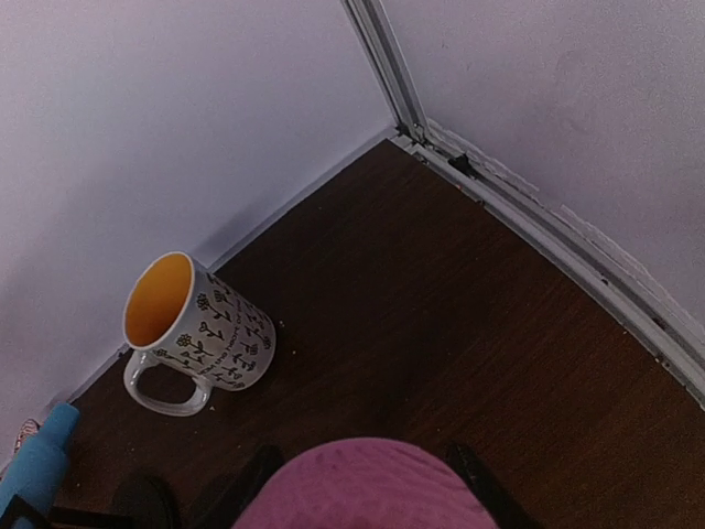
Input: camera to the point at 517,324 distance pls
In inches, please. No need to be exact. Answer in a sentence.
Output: It's roughly 10 in from the lens.
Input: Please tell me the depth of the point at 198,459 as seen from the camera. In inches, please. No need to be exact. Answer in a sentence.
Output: That's 12 in.
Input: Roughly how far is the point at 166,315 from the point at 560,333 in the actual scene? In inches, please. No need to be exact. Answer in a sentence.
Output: I get 13 in.
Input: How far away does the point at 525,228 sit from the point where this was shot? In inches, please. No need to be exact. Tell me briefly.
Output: Maybe 13 in.
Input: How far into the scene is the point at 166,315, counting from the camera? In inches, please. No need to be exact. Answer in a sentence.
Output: The depth is 12 in.
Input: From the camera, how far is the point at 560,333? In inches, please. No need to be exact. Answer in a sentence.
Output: I'd say 10 in.
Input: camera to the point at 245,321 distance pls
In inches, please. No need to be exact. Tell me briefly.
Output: Around 12 in.
